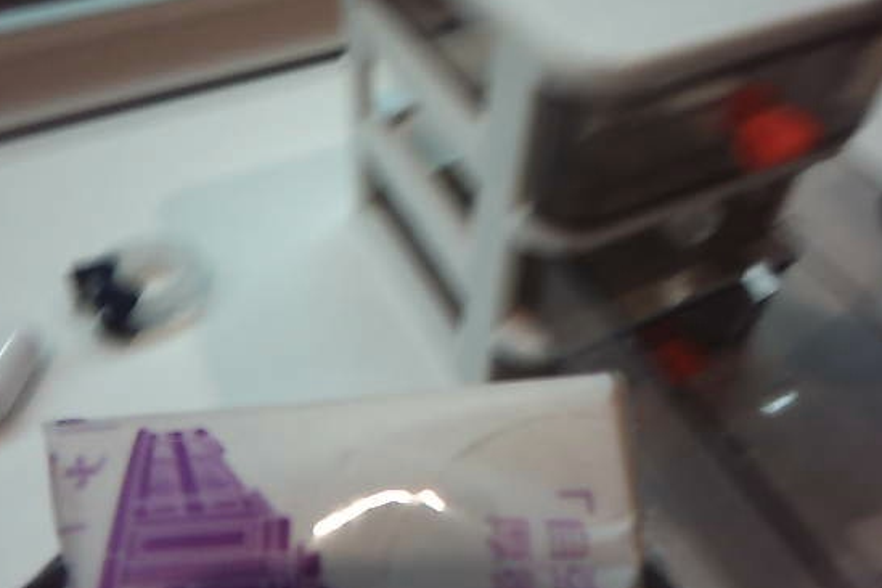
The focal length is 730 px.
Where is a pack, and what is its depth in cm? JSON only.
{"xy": [351, 526], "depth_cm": 8.6}
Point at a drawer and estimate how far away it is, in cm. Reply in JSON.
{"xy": [590, 77], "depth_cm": 17.6}
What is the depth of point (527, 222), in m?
0.22
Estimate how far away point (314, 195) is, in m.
0.38
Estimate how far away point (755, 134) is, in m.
0.22
